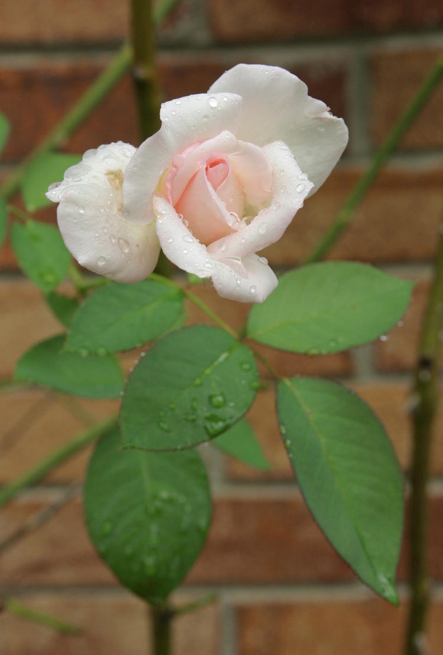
How far is the green leaf at x=346, y=475 from me, looking through this camera?
Answer:
27.0 centimeters
What's the depth to the rose flower head?
Answer:
24.9 centimeters
I want to know how far the outer white petal at x=286, y=117 is from the camera.
Answer:
25.9 centimeters
